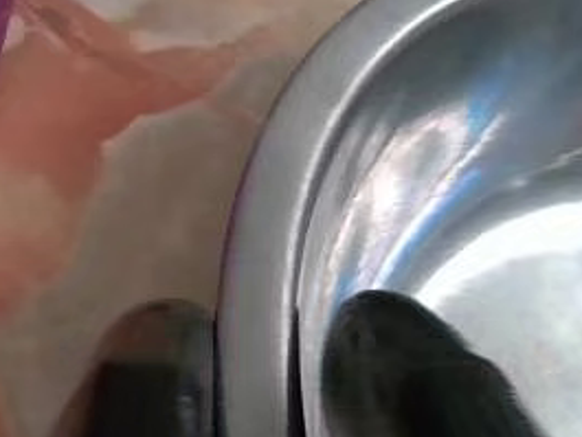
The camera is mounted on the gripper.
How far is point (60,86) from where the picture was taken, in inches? About 6.2 inches.
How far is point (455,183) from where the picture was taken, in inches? About 6.0 inches.
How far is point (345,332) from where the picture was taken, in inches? About 3.6 inches.
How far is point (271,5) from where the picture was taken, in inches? About 7.4 inches.
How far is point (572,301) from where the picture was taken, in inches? About 6.3 inches.
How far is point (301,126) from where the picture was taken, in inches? About 4.7 inches.
